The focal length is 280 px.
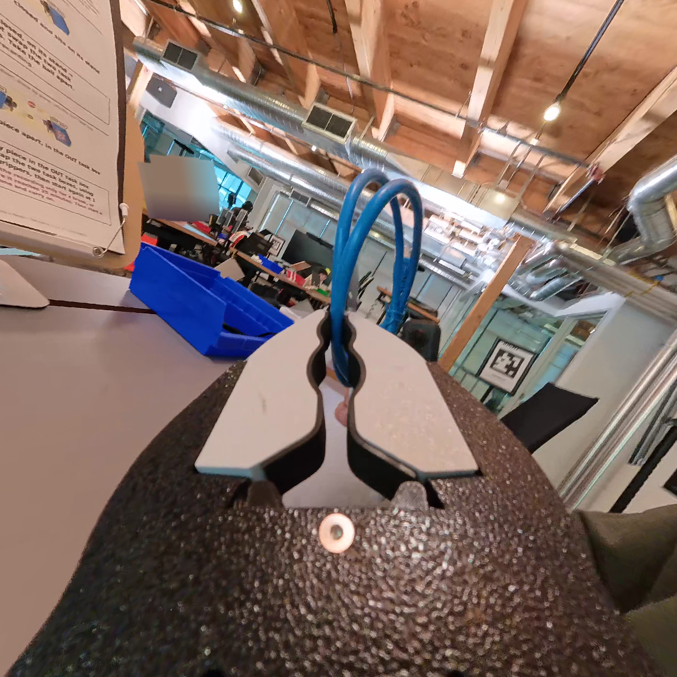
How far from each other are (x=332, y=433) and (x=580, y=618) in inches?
17.80

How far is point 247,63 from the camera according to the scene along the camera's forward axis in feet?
14.33

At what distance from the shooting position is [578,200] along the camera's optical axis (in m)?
3.31

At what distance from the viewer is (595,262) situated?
2.91 metres

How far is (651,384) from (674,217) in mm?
1734

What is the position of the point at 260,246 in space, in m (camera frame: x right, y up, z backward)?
(-1.195, 1.411, -4.347)

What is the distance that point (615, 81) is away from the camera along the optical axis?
2257 mm

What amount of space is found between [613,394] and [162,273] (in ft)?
14.67

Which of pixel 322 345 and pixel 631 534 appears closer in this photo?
pixel 322 345

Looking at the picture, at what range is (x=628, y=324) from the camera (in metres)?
3.26

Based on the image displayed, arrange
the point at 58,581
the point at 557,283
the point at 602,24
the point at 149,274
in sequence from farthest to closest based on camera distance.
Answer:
1. the point at 557,283
2. the point at 602,24
3. the point at 149,274
4. the point at 58,581

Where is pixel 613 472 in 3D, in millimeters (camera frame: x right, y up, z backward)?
(2875, -1402, -2967)

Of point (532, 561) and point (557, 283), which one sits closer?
point (532, 561)

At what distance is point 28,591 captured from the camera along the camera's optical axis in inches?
5.69

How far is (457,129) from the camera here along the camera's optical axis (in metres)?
3.59

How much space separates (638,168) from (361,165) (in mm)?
2926

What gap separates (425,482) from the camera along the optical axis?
61mm
